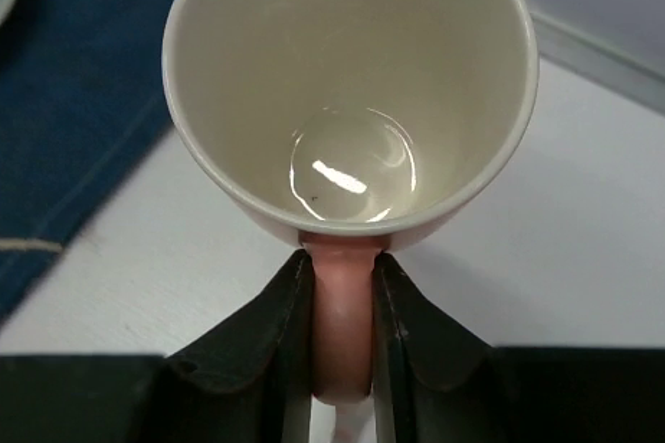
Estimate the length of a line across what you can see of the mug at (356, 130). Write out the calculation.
Real size: about 7.2 cm
Edge pixels: (232, 196), (534, 37)
Size in pixels = sqrt((534 - 232)^2 + (196 - 37)^2) = 341 px
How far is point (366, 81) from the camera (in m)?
0.178
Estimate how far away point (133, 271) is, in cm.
30.6
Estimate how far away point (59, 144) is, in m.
0.337
